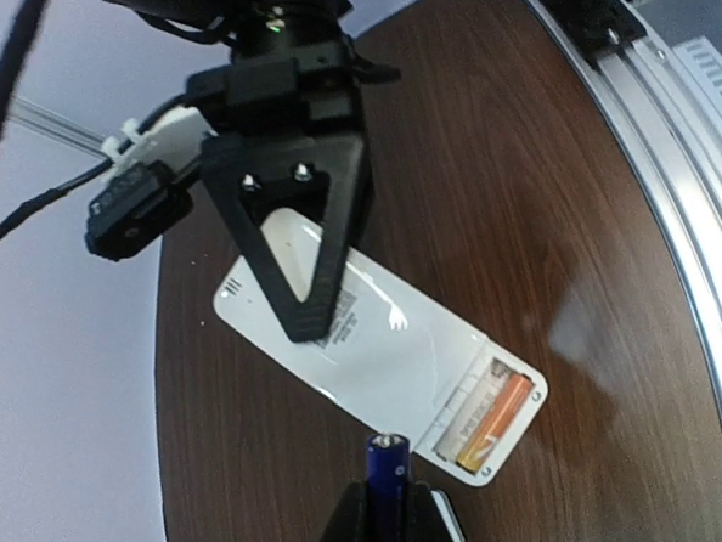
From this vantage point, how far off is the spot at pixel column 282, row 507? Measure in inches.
14.8
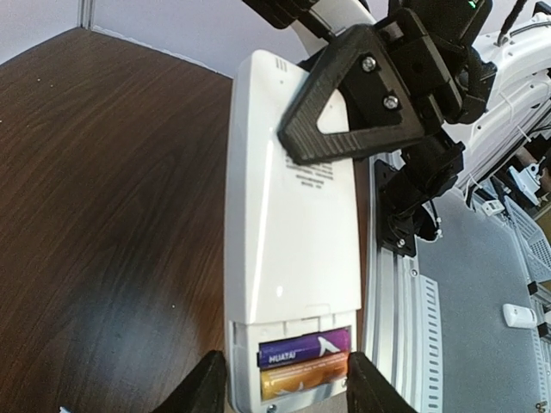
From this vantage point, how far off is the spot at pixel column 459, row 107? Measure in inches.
5.0
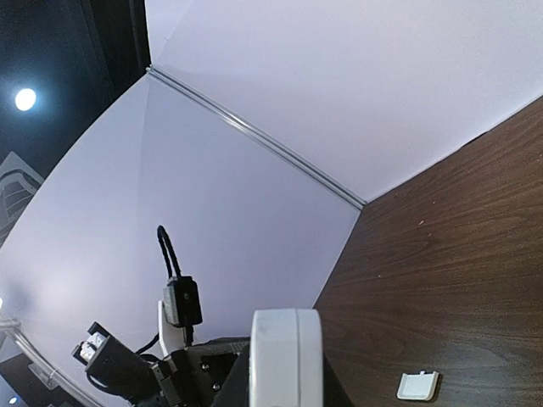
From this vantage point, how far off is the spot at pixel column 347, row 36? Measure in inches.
20.2
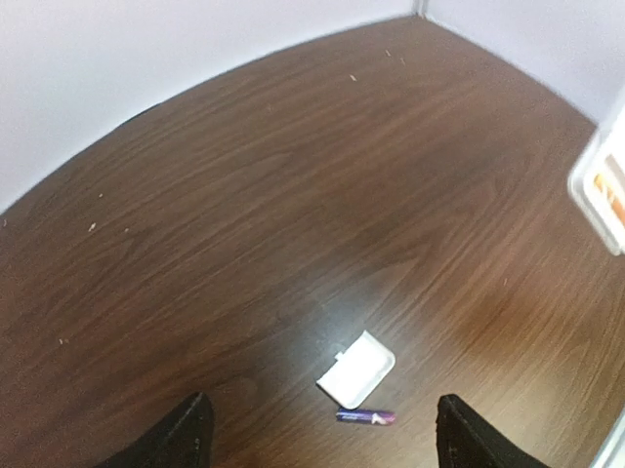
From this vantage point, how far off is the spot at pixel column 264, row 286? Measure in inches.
11.2
